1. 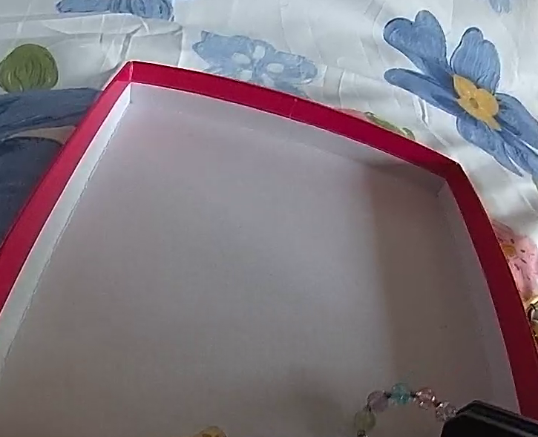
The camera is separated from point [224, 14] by 18.2 in.
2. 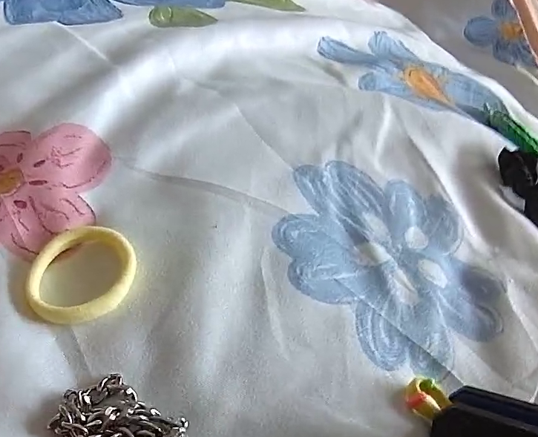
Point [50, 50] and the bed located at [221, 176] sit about 5.7 in from each other.
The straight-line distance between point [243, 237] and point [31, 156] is 3.8 in.
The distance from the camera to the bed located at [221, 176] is 7.6 in.
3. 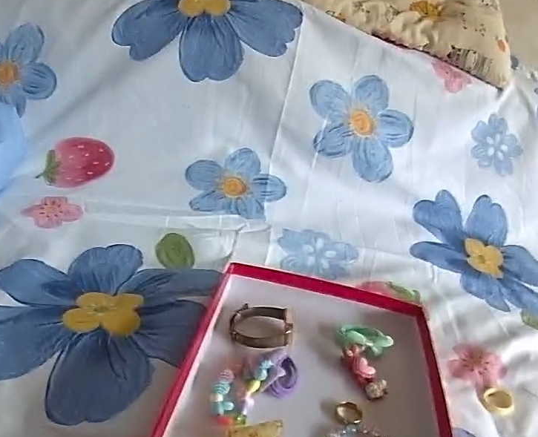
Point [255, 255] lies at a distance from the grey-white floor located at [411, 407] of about 11.5 in.
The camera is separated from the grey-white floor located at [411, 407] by 14.9 in.
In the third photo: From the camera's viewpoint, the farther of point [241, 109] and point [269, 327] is point [241, 109].
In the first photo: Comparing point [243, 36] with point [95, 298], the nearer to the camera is point [95, 298].
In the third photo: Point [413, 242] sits 29.3 in from the camera.
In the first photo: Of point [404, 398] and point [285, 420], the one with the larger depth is point [404, 398].
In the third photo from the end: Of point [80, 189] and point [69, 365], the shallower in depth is point [69, 365].
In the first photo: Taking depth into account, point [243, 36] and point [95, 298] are 14.4 in apart.
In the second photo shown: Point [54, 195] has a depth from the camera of 6.6 in.
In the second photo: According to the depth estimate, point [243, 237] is 6.8 in from the camera.
